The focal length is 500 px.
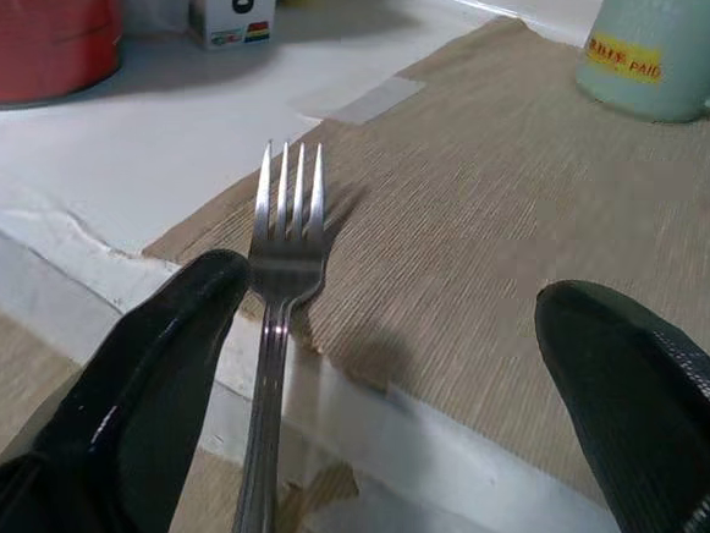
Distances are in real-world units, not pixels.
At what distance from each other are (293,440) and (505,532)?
0.189ft

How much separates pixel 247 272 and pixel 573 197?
0.170 metres

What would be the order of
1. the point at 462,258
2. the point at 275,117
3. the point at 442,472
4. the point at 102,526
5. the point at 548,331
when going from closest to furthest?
the point at 102,526
the point at 548,331
the point at 442,472
the point at 462,258
the point at 275,117

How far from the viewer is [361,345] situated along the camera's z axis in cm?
15.7

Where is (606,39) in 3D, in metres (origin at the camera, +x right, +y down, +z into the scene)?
(0.140, -0.127, 0.278)

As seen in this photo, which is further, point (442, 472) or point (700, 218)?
point (700, 218)

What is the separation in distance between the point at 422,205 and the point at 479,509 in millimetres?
118

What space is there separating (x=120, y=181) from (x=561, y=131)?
8.42 inches

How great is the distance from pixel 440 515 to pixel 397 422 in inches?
1.01

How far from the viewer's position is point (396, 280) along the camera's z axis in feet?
0.581

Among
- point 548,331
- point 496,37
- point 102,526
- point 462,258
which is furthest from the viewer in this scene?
point 496,37

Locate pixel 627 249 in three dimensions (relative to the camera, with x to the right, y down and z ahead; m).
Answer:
(0.108, -0.007, 0.200)

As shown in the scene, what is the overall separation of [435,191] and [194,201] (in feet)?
0.328

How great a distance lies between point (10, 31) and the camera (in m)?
0.199

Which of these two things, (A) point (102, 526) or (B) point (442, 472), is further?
(B) point (442, 472)

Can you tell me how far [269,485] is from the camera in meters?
0.123

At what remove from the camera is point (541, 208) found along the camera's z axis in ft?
0.700

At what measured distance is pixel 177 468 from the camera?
75 millimetres

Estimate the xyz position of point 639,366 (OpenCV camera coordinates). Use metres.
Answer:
(0.041, 0.014, 0.073)

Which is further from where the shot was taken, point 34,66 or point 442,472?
point 34,66

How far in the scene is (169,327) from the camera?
73 millimetres

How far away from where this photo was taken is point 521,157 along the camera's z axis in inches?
9.41

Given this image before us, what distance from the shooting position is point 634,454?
0.240 ft
